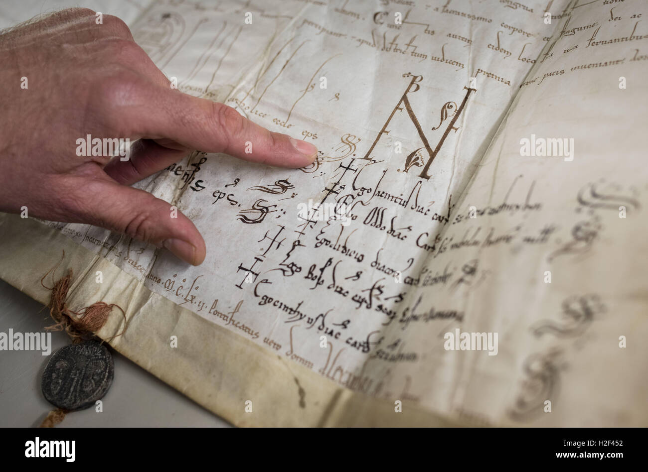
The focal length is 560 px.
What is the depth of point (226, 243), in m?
0.27
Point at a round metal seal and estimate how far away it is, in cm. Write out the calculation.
Pixel: (78, 375)
Endpoints: (47, 400), (109, 351)
Apparent size = sqrt((109 - 47)^2 + (400 - 351)^2) = 79 px
Real size ≈ 3.6 cm
Depth = focal length * real size / apparent size = 560 * 3.6 / 79 = 25.5 cm
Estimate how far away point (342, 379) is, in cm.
23.3
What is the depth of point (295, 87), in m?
0.32
